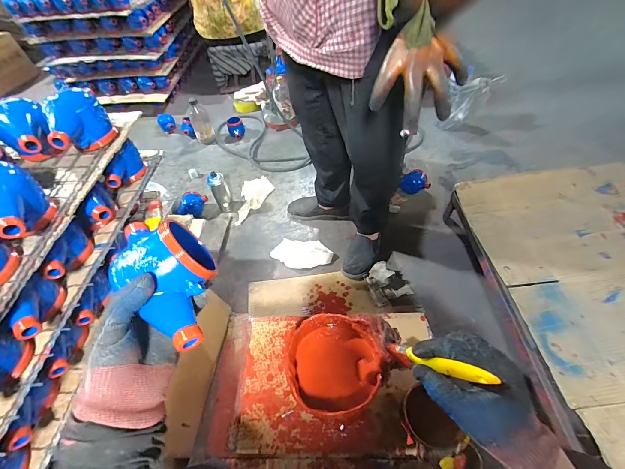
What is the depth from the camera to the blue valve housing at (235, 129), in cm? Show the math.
Edges: (237, 116), (237, 140)
Physical span parallel to the image plane ≈ 12.2 cm
Span in the image = 140 - 116 = 24 px
Focal length ≈ 290 px
Depth = focal length · physical span / span in the image = 290 · 12.2 / 24 = 147.4 cm
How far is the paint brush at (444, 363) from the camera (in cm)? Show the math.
Edges: (388, 349), (501, 381)
Physical span parallel to the image plane ≈ 12.3 cm
Span in the image = √((501 - 388)² + (381 - 349)²) = 117 px
Depth = focal length · physical span / span in the image = 290 · 12.3 / 117 = 30.5 cm
